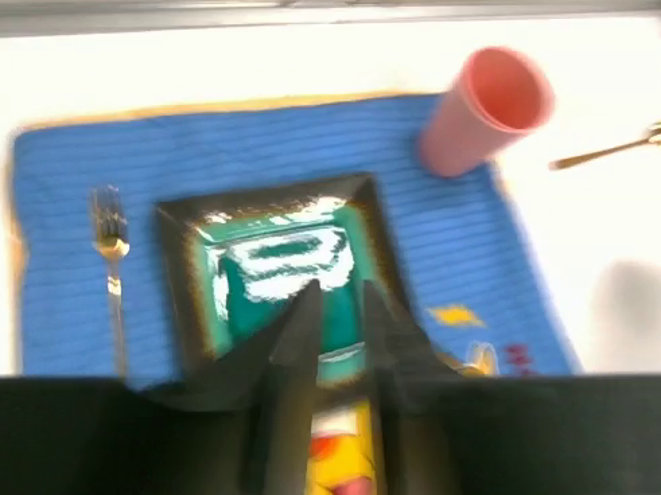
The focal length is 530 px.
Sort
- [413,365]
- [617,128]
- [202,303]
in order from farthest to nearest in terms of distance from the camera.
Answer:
1. [617,128]
2. [202,303]
3. [413,365]

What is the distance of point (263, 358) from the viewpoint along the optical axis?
8.9cm

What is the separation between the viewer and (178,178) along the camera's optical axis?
473 mm

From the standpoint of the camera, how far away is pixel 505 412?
0.106 feet

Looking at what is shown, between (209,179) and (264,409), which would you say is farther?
(209,179)

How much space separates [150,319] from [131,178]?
125 mm

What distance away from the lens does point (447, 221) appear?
1.742 feet

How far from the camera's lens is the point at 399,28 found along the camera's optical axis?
59.9cm

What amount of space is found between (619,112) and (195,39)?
0.52m

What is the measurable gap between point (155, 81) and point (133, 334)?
24.1 centimetres

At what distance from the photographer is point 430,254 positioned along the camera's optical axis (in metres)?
0.52

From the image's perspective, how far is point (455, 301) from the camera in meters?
0.51

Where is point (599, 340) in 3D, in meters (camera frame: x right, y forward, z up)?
(0.282, 0.538, -0.098)

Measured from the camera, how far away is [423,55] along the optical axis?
0.59m

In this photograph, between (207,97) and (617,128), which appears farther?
(617,128)

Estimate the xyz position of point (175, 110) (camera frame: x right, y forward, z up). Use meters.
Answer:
(-0.143, 0.492, 0.127)

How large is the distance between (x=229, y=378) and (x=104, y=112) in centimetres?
47.3

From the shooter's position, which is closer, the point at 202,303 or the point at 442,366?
the point at 442,366

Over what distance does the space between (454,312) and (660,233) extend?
298mm

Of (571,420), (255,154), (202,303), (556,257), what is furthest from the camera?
(556,257)

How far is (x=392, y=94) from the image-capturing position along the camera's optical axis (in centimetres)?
55.8

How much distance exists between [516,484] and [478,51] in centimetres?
46.7

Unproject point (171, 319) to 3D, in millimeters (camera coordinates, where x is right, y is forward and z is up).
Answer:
(-129, 437, -58)
